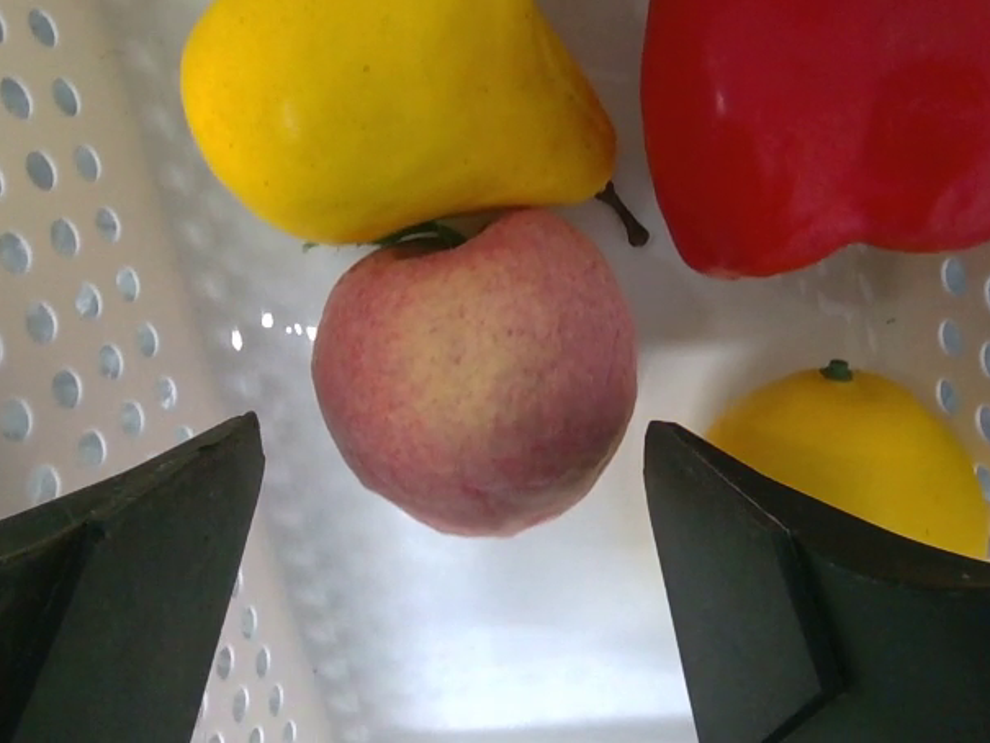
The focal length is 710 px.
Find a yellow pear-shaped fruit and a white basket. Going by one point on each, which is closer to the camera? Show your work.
Yellow pear-shaped fruit: at (393, 108), depth ~ 11.7 cm
White basket: at (89, 308), depth ~ 16.0 cm
Compare the depths: 11.7 < 16.0
Closer: yellow pear-shaped fruit
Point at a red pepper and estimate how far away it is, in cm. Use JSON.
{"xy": [869, 95], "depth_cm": 10.6}
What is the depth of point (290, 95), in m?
0.116
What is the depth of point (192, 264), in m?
0.194
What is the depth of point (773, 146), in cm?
11.0
